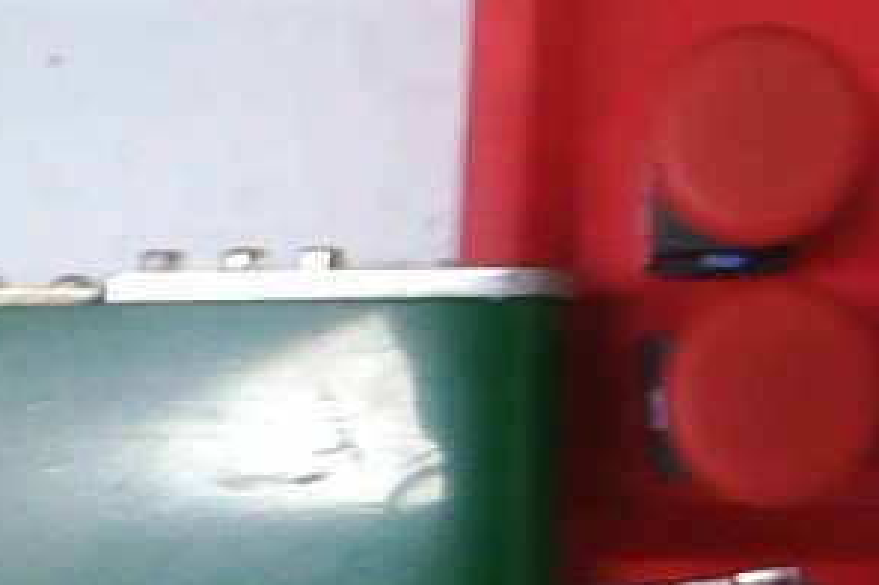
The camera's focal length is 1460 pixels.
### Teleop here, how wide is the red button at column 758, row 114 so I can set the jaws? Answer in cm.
approx. 3.5 centimeters

